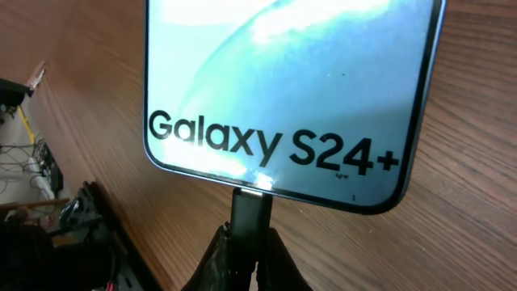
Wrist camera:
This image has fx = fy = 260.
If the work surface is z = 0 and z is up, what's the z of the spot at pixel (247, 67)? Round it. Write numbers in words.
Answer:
Twenty-two centimetres.
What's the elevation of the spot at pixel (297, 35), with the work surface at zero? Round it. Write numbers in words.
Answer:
Twenty-two centimetres.
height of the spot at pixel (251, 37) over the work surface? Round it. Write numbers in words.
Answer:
Twenty-two centimetres.
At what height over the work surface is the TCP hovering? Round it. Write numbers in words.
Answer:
Nineteen centimetres.
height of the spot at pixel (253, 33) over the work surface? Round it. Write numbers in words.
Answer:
Twenty-two centimetres.
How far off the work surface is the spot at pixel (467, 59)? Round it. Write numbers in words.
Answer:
Zero centimetres.
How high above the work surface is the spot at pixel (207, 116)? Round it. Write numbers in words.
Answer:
Twenty-two centimetres.
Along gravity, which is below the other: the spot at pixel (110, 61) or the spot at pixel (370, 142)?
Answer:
The spot at pixel (110, 61).
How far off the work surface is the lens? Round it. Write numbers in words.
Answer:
Twenty-seven centimetres.
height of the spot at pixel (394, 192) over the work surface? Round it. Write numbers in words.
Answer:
Twenty centimetres.
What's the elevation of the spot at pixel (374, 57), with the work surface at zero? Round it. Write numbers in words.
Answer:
Twenty-one centimetres.
